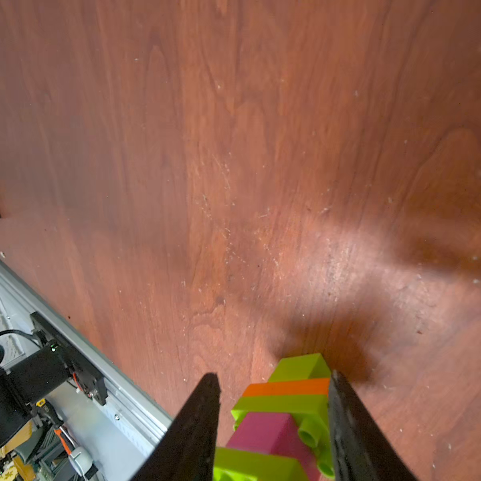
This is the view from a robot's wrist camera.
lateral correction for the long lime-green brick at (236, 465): left
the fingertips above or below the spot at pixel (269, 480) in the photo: above
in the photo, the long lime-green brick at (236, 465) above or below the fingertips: below
